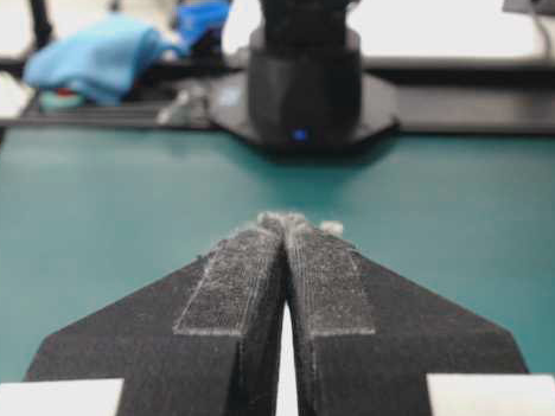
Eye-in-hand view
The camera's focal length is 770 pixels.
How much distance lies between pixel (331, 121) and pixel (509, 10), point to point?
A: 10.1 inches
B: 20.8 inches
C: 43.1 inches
B

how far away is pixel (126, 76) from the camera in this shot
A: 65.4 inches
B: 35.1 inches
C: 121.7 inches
B

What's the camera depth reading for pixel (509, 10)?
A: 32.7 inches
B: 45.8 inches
B

